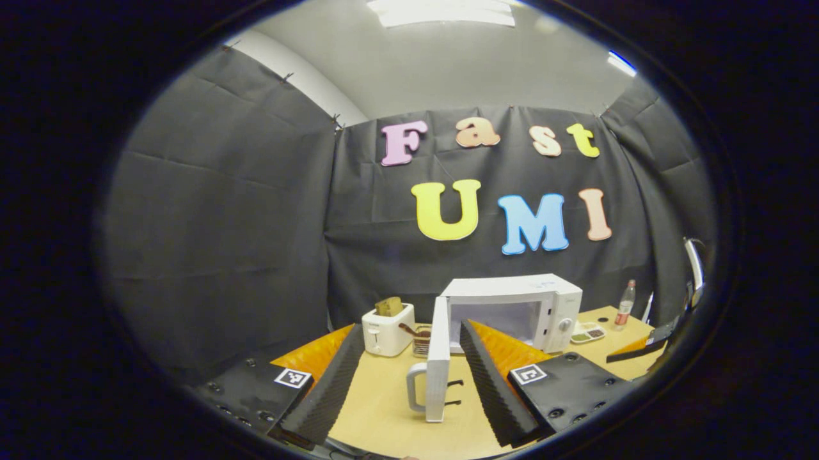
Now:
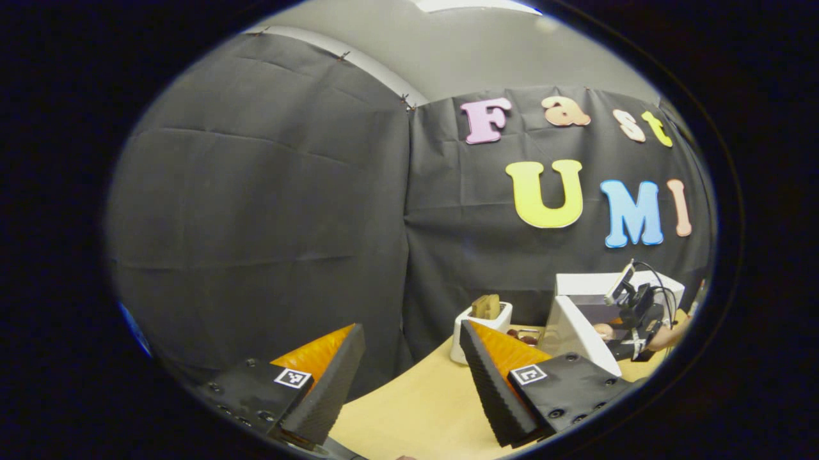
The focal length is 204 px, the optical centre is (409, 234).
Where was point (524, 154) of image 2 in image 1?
[430, 175]
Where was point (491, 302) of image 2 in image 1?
[392, 303]
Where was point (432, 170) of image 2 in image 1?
[349, 190]
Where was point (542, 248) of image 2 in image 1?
[443, 257]
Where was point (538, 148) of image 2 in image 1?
[443, 169]
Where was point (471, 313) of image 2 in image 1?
[376, 312]
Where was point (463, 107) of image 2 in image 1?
[384, 130]
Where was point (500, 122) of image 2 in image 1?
[414, 145]
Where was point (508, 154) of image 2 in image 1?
[416, 175]
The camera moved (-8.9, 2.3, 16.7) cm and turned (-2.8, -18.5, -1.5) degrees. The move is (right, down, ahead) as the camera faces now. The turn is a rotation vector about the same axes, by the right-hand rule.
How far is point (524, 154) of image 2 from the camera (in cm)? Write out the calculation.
Same point in image 1: (430, 175)
Lens distortion: too large to triangulate
Estimated depth ≈ 78.3 cm
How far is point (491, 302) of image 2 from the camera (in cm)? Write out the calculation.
Same point in image 1: (392, 303)
Lens distortion: too large to triangulate
Estimated depth ≈ 53.9 cm
